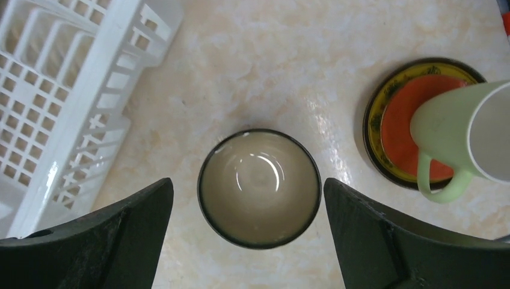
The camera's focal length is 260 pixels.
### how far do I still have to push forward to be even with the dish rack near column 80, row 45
about 0.203 meters

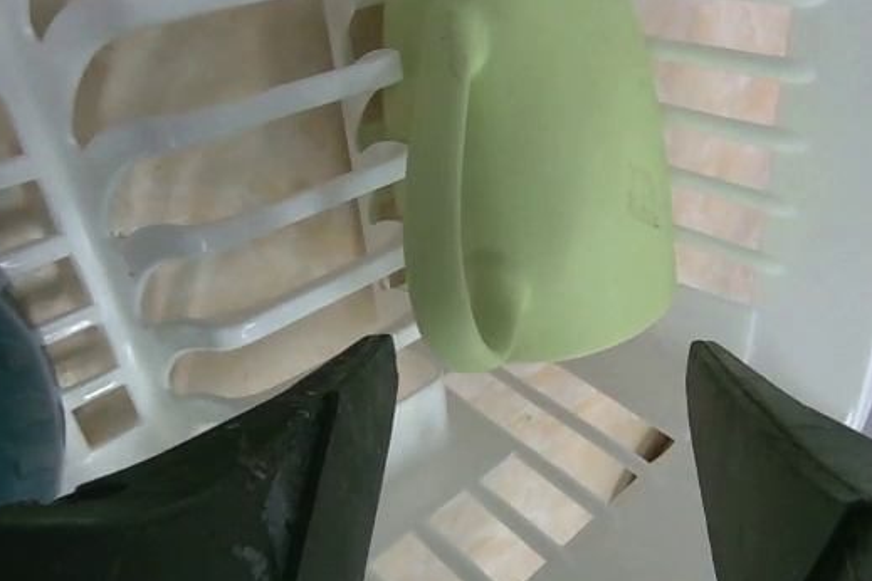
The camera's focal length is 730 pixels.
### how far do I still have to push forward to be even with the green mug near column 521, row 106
about 0.060 meters

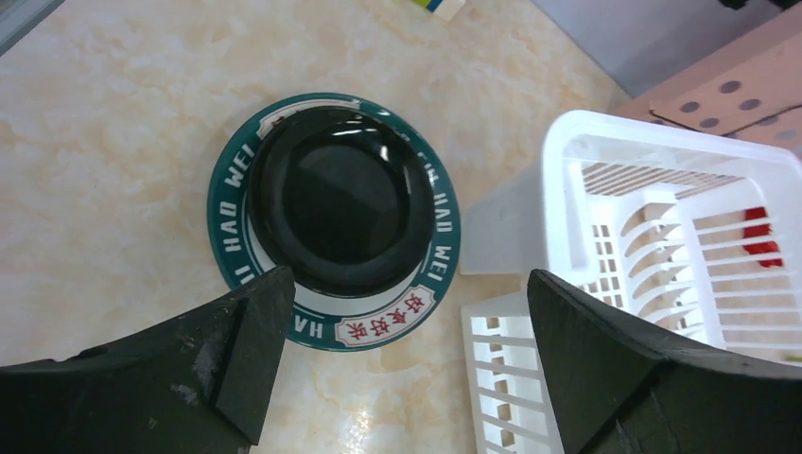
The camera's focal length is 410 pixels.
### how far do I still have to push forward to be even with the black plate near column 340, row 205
about 0.137 meters

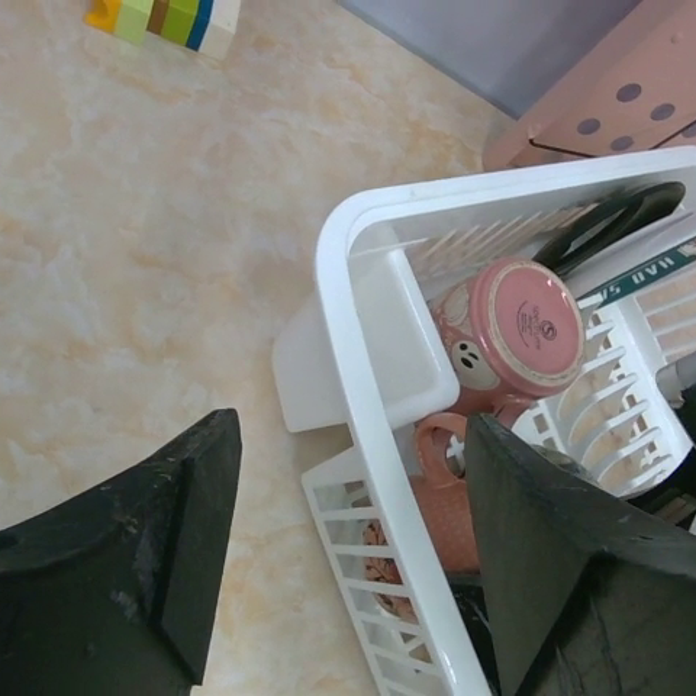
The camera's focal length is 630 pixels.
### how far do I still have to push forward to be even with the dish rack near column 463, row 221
about 0.207 meters

